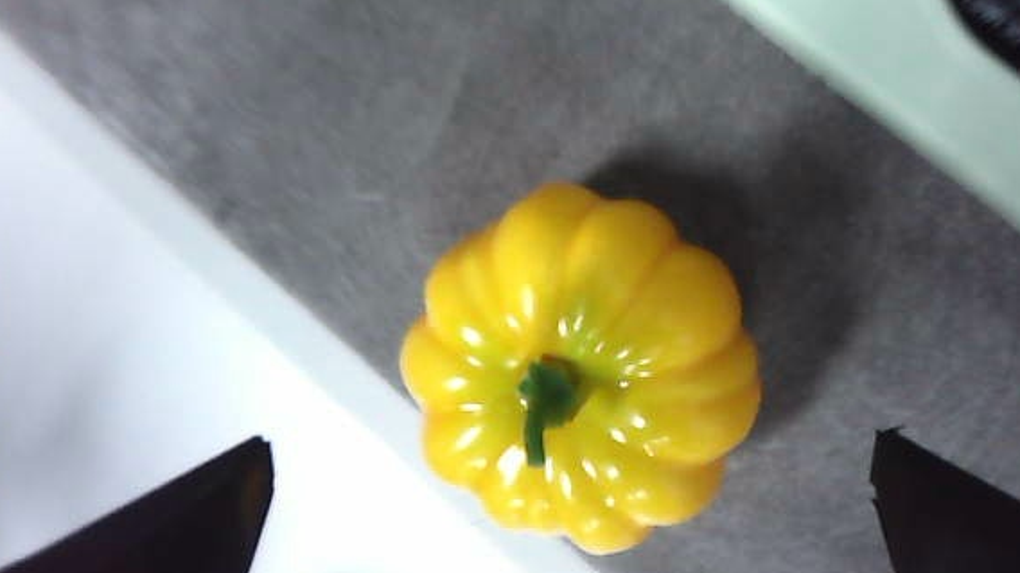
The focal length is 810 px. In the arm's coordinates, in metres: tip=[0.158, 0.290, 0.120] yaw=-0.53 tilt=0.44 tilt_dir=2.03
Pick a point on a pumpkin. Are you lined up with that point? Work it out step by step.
Pumpkin: pixel (579, 367)
Where the gripper would land: (655, 385)
Error right in the picture ≈ -0.016 m
Error up in the picture ≈ 0.002 m
Picture right, in the arm's axes = (cos(yaw), sin(yaw)) = (cos(-0.53), sin(-0.53)) = (0.863, -0.506)
Picture up, in the arm's axes = (-sin(yaw), cos(yaw)) = (0.506, 0.863)
Move = error right × picture right + error up × picture up = -0.016 × (0.863, -0.506) + 0.002 × (0.506, 0.863) = (-0.013, 0.010) m
Target = tip + move = (0.158, 0.290) + (-0.013, 0.010) = (0.145, 0.300) m
Distance to move = √((-0.013)² + 0.010²) = 0.016 m
Lined up (within 0.02 m)? 0.016 < 0.02, so yes
